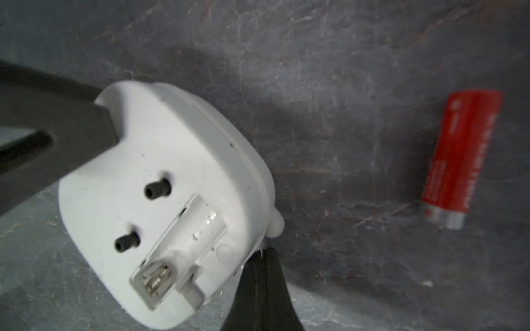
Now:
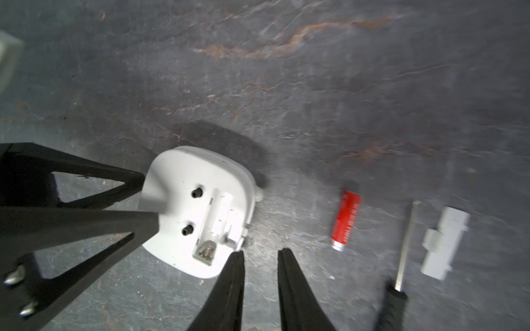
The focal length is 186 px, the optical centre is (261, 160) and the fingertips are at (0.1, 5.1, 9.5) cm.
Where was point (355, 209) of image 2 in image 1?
[491, 128]
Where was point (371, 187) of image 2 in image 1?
[521, 76]
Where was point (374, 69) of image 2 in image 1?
out of view
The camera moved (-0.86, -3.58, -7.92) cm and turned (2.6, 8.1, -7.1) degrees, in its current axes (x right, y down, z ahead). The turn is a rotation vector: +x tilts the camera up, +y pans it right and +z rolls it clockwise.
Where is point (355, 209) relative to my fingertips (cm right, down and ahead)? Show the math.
Match in image 1: (491, 128)
Lens distortion: small
With the camera's turn undone = (491, 128) rotated by (-2.6, -8.1, 7.1) degrees = (435, 164)
Parallax in x = 435 - 355 = 80 px
Pixels from centre = 435 - 261 = 174 px
Depth = (focal length * move right - pixels from centre * move ahead) / parallax = (186 * (-0.86) - 174 * (-7.92)) / 80 = (-159.96 - (-1378.08)) / 80 = 1218.12 / 80 = 15.2 cm
Right of the camera ~ 7.8 cm
Down from the camera ~ 3.8 cm
From the fingertips = (right, down, depth) - fingertips = (7.8, 3.8, 15.2) - (0.1, 5.1, 9.5) = (7.7, -1.3, 5.7) cm
Between the fingers? no
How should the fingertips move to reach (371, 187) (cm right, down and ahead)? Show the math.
Match in image 1: (521, 76)
Lens distortion: small
With the camera's turn undone = (521, 76) rotated by (-2.6, -8.1, 7.1) degrees = (459, 124)
Parallax in x = 459 - 371 = 88 px
Pixels from centre = 459 - 261 = 198 px
Depth = (focal length * move right - pixels from centre * move ahead) / parallax = (186 * (-0.86) - 198 * (-7.92)) / 88 = (-159.96 - (-1568.16)) / 88 = 1408.2 / 88 = 16.0 cm
Right of the camera ~ 9.6 cm
Down from the camera ~ 2.2 cm
From the fingertips = (right, down, depth) - fingertips = (9.6, 2.2, 16.0) - (0.1, 5.1, 9.5) = (9.5, -2.9, 6.5) cm
Between the fingers? no
